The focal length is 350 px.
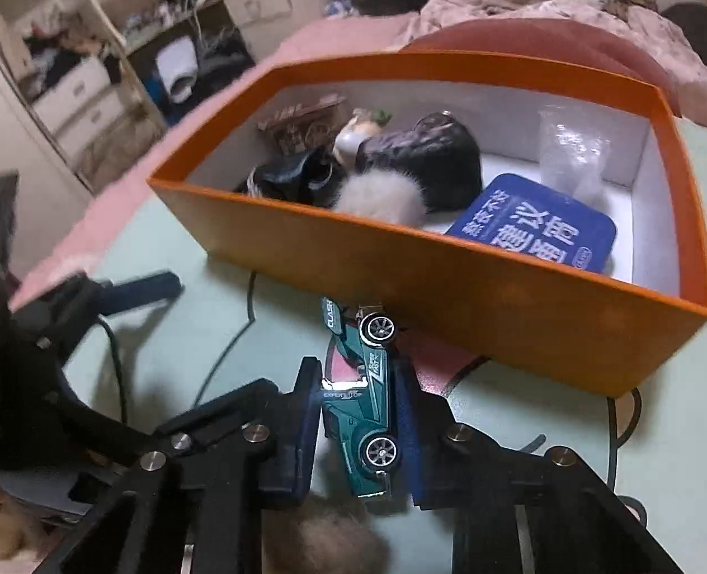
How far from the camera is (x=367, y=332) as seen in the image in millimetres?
128

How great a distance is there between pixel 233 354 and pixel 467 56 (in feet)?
0.695

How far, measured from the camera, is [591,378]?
4.04 inches

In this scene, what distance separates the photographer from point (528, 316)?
0.310 ft

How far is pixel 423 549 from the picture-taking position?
3.83 inches

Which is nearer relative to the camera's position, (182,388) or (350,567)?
(350,567)

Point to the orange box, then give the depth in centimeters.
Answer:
(467, 302), 10.7 centimeters

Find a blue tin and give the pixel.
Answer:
[540, 229]

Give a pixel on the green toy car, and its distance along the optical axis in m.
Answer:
[363,402], 0.110 m

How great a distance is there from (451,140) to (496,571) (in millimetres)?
165

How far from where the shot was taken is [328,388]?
11.5 centimetres

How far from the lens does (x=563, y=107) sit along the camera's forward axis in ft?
0.464

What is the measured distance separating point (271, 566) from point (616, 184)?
273mm

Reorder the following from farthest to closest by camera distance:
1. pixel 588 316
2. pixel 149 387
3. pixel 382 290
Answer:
pixel 149 387, pixel 382 290, pixel 588 316

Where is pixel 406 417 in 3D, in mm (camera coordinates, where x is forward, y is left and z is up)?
(90, -15, -36)

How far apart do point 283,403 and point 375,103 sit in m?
0.198

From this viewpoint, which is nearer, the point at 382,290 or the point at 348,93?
the point at 382,290

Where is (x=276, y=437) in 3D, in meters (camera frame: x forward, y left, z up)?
(0.078, 0.019, -0.037)

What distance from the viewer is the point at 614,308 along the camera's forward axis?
70 millimetres

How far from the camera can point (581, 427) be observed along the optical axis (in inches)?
4.08
